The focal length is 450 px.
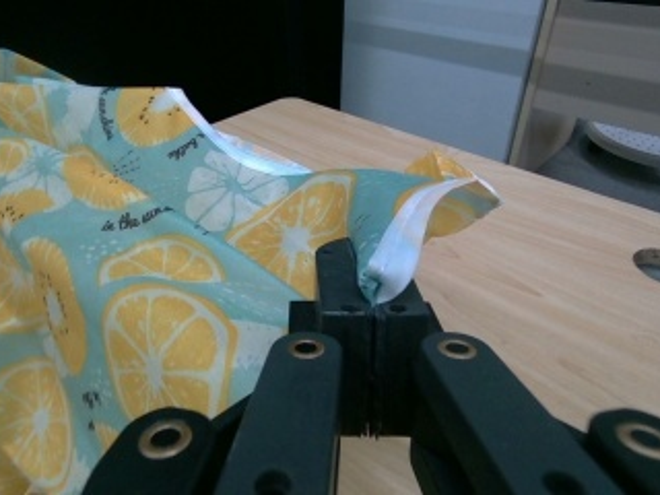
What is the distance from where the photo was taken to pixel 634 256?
38.7 cm

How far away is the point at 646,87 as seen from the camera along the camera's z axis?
1190 mm

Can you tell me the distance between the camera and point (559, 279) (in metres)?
0.367

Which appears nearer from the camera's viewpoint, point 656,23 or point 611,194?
point 656,23

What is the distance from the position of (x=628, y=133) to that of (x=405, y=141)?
1518mm

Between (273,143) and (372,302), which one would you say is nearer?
(372,302)

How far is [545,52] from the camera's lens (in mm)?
1283

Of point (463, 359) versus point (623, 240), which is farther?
point (623, 240)

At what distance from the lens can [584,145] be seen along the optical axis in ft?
6.020

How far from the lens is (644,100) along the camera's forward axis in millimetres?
1208

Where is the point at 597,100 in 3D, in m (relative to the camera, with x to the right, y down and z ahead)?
(0.744, -0.412, 1.269)

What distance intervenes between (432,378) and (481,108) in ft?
5.023

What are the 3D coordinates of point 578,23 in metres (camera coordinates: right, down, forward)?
(0.659, -0.595, 1.205)

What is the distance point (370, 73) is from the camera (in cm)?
162.5

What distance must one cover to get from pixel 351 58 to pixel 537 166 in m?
0.791

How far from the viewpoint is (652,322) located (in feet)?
1.077

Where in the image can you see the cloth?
[126, 248]

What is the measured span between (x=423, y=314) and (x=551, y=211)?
41.8 cm
